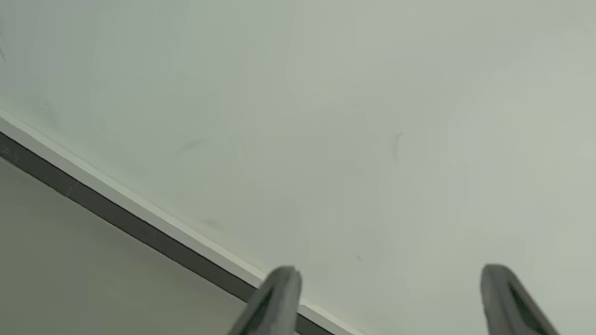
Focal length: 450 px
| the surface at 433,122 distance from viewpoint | 56 cm |
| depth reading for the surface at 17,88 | 68 cm |
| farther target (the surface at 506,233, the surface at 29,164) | The surface at 29,164 |
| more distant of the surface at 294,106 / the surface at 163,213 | The surface at 163,213 |
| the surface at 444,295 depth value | 67 cm |
